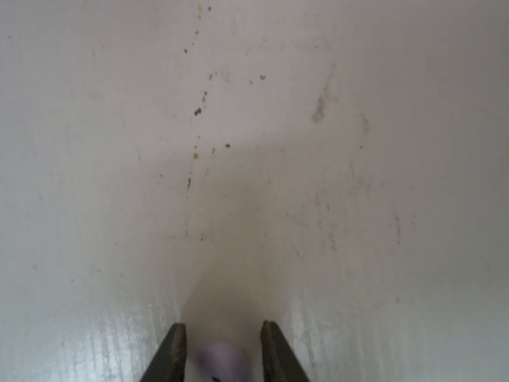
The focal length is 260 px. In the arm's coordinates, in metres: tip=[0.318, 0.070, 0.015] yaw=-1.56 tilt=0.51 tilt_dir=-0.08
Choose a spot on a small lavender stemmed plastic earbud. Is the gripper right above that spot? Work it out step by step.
Small lavender stemmed plastic earbud: at (223, 361)
Spot straight below the gripper: (220, 330)
Gap right in the picture ≈ 0.001 m
Gap up in the picture ≈ -0.011 m
Picture right, in the arm's axes = (cos(yaw), sin(yaw)) = (cos(-1.56), sin(-1.56)) = (0.011, -1.000)
Picture up, in the arm's axes = (-sin(yaw), cos(yaw)) = (1.000, 0.011)
Move = gap right · picture right + gap up · picture up = 0.001 · (0.011, -1.000) + (-0.011) · (1.000, 0.011) = (-0.011, -0.001) m
Target = tip + move = (0.318, 0.070) + (-0.011, -0.001) = (0.307, 0.069) m
Distance to move = √((-0.011)² + (-0.001)²) = 0.011 m
Lined up (within 0.02 m)? 0.011 < 0.02, so yes
